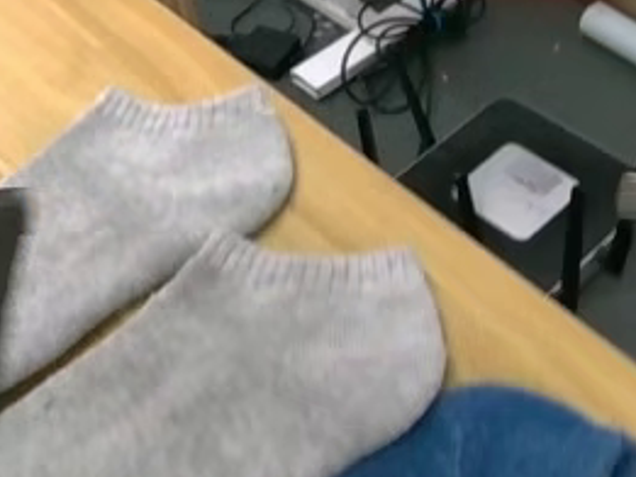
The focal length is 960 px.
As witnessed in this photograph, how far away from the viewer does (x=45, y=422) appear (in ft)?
0.94

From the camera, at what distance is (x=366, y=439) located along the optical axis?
27.2 centimetres

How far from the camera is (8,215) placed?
0.10 metres

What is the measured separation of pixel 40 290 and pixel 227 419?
8.4 centimetres

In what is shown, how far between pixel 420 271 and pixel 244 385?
0.220ft

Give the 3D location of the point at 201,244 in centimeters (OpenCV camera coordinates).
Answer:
(-4.0, 0.1, 32.5)

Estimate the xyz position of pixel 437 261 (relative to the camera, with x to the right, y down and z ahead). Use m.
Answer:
(0.039, 0.007, 0.317)

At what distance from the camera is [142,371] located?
29.4 cm

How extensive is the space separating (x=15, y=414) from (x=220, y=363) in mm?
63

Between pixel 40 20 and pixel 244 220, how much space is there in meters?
0.18

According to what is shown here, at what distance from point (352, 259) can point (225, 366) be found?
54mm

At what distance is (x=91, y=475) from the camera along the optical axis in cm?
27.4

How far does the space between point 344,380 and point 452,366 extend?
0.03 metres

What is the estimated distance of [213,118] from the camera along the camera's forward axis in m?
0.36

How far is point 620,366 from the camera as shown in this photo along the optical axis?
0.944 ft

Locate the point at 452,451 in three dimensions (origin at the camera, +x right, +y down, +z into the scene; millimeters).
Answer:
(36, 57, 270)

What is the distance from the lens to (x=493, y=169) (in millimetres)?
1091

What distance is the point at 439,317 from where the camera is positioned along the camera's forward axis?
30.3 cm
